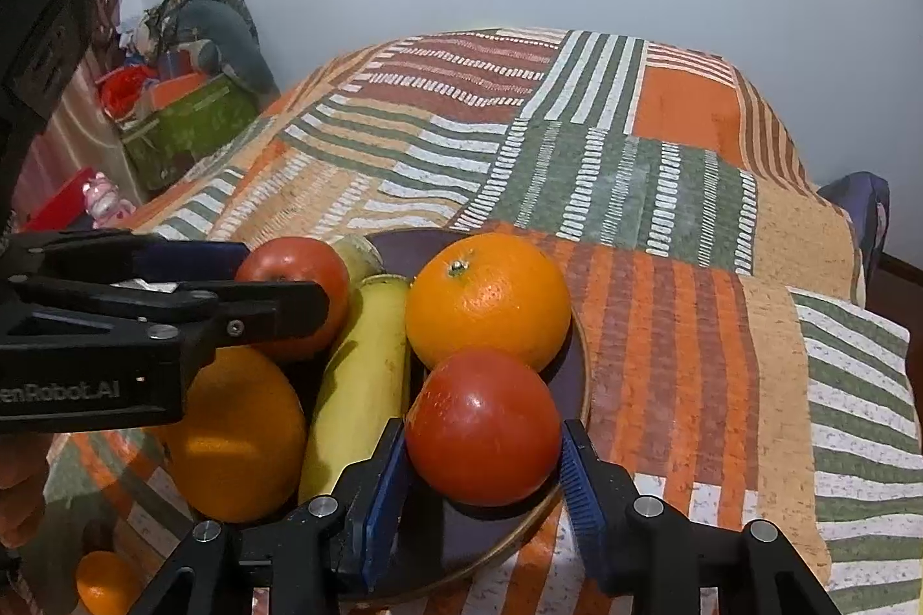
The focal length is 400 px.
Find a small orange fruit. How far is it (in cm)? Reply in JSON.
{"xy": [491, 292], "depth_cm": 13.4}
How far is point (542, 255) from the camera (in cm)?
14.5
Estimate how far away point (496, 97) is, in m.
0.354
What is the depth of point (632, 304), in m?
0.189
